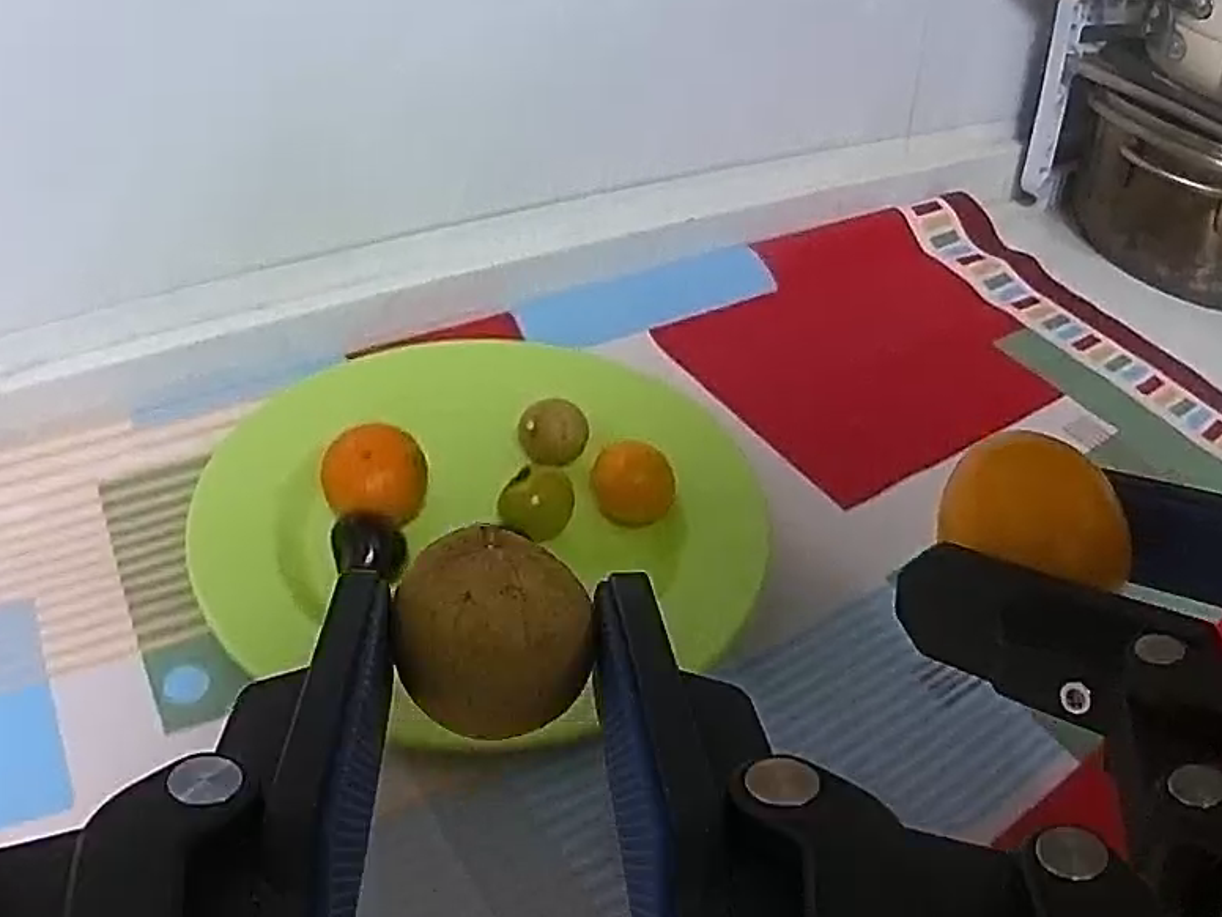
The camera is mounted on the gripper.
A rangefinder aimed at the tan round fruit at x=488, y=604 accidentally measured the green fruit at x=533, y=504 instead. Is the resulting reading for the tan round fruit at x=488, y=604 too low or too high? Too high.
Is a small leftward camera yaw a good way to centre the green plate at x=262, y=568? Yes.
Suppose a laser rangefinder on the camera measures both. Which reflection returns sooner, the tan round fruit at x=488, y=604 or the green fruit at x=533, y=504? The tan round fruit.
